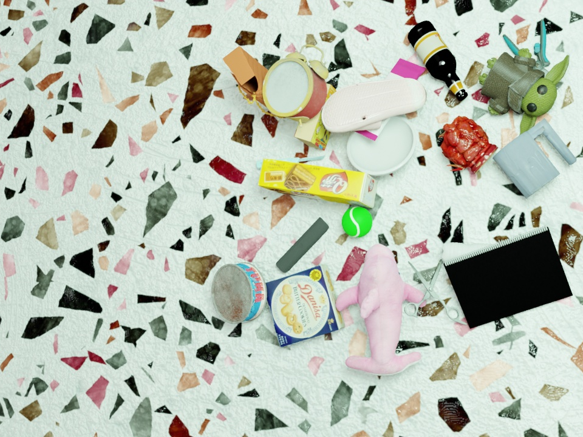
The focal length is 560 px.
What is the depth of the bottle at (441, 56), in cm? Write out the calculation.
Edges: (415, 25), (464, 99)
True size ≈ 18.4 cm
Apparent size = √((464 − 415)² + (99 − 25)²) = 89 px
Depth = focal length × true size / apparent size = 560 × 18.4 / 89 = 115.8 cm
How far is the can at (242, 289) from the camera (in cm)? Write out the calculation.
Edges: (238, 263), (238, 323)
True size ≈ 13.2 cm
Apparent size = 323 − 263 = 60 px
Depth = focal length × true size / apparent size = 560 × 13.2 / 60 = 123.2 cm
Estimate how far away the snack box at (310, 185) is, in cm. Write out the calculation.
Edges: (260, 171), (376, 192)
True size ≈ 24.9 cm
Apparent size = √((376 − 260)² + (192 − 171)²) = 118 px
Depth = focal length × true size / apparent size = 560 × 24.9 / 118 = 118.2 cm
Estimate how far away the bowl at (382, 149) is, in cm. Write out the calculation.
Edges: (350, 162), (415, 135)
True size ≈ 14.8 cm
Apparent size = √((415 − 350)² + (162 − 135)²) = 70 px
Depth = focal length × true size / apparent size = 560 × 14.8 / 70 = 118.4 cm
